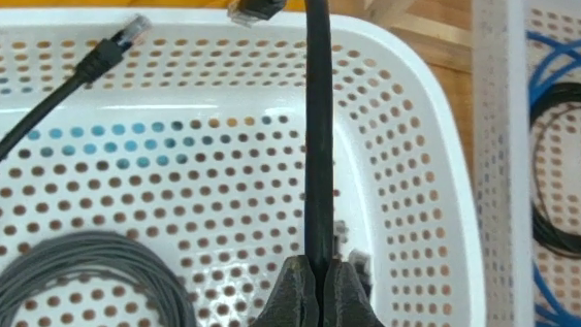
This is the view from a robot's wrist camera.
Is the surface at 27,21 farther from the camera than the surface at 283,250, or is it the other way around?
the surface at 283,250

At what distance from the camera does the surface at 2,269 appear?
373 millimetres

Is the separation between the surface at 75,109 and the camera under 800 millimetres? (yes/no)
yes

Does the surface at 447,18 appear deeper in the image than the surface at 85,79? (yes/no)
yes

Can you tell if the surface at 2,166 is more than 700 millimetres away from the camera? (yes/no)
no

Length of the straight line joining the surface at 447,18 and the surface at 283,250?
272 millimetres

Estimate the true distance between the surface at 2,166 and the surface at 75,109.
52 millimetres

